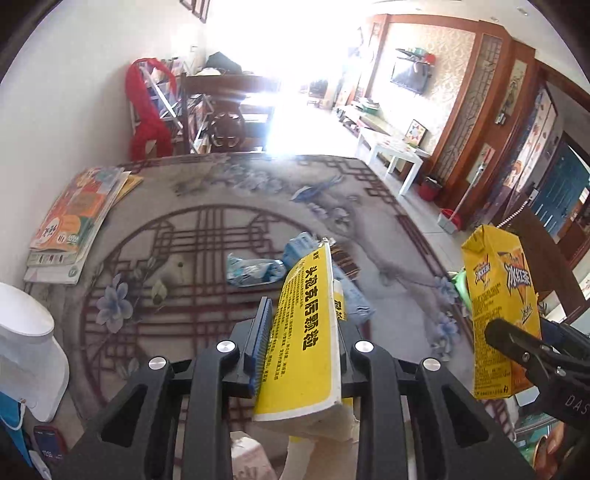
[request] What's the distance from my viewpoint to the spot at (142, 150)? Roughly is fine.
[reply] About 29 in from the camera.
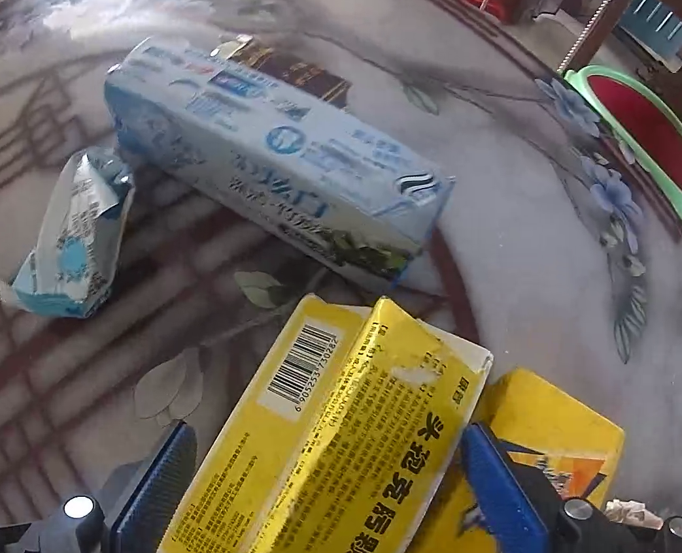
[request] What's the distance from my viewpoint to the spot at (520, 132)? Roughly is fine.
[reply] About 9 in from the camera.
